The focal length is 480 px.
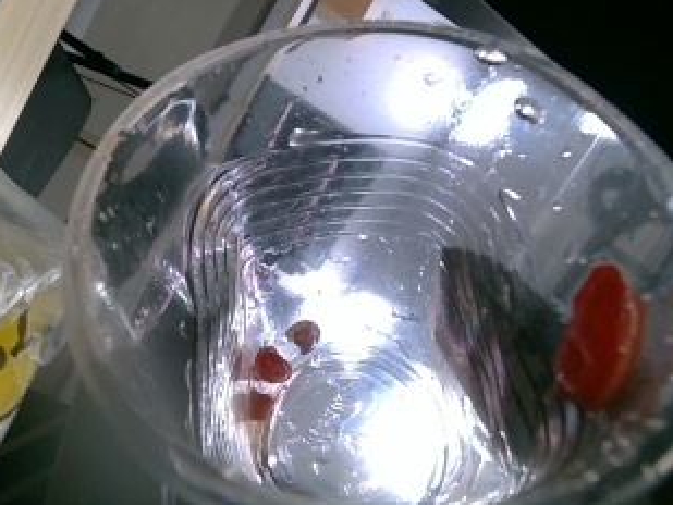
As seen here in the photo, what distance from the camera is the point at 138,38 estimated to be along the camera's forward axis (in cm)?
152.8

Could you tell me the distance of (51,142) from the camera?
1.019m

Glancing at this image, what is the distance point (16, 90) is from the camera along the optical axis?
0.376m

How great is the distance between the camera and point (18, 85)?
0.377 metres

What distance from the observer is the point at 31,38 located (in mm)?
364

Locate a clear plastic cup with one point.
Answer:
(406, 277)
